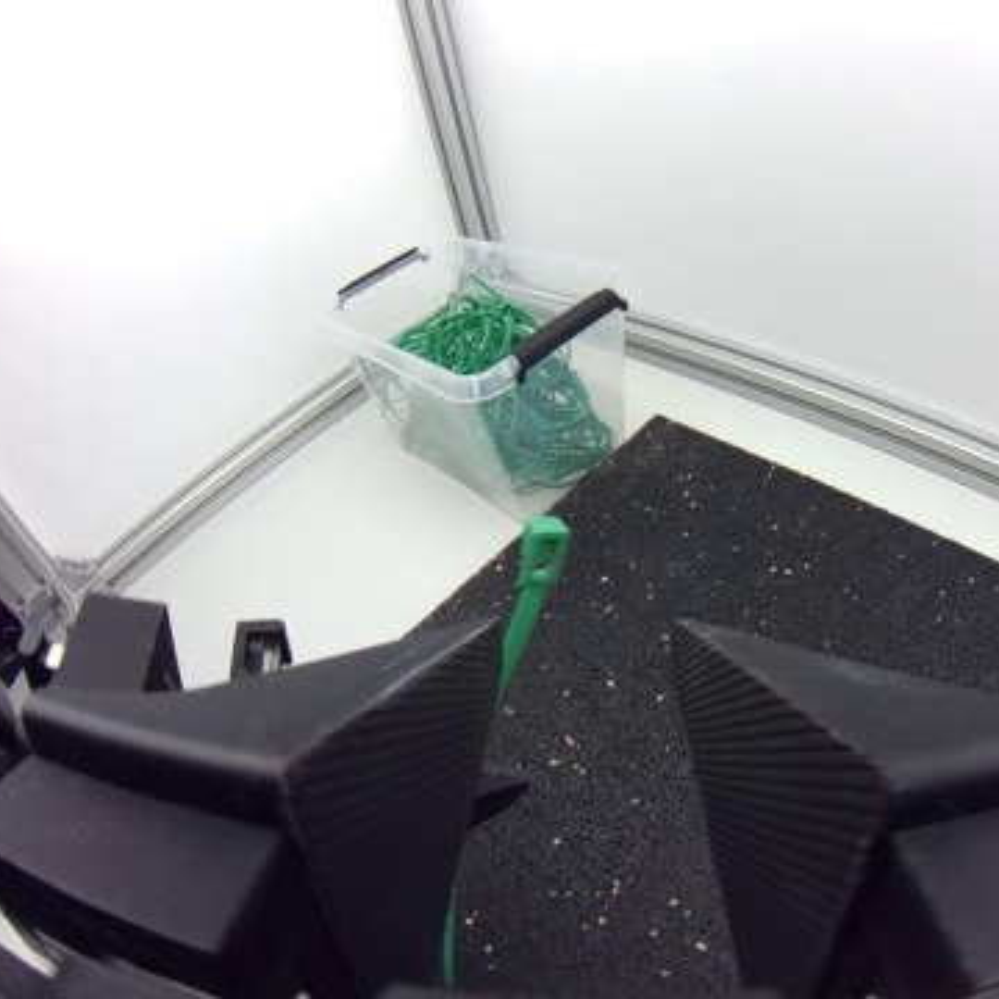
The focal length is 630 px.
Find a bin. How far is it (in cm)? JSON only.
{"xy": [514, 425], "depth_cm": 49.2}
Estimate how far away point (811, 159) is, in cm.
47.7
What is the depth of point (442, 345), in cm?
57.9
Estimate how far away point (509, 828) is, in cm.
34.8
